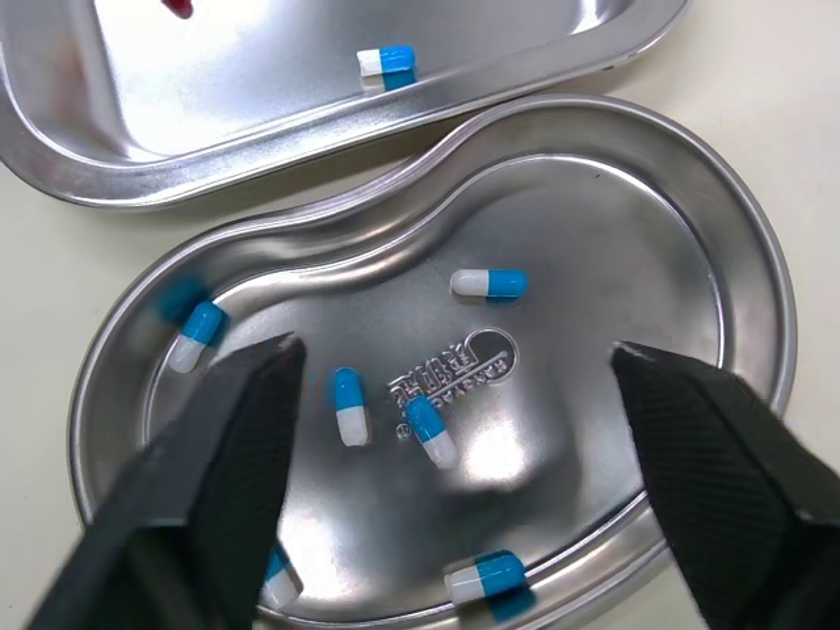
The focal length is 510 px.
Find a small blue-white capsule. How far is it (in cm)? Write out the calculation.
Pixel: (202, 324)
Edge pixels: (174, 369), (214, 305)
Size in the image = √((214 - 174)² + (369 - 305)²) = 75 px
Real size ≈ 2.0 cm
Depth = focal length × real size / size in the image = 510 × 2.0 / 75 = 13.6 cm
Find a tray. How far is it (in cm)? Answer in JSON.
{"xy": [643, 242], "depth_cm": 14.9}
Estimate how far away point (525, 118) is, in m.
0.138
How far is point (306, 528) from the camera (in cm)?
13.1
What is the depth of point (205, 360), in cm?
14.1
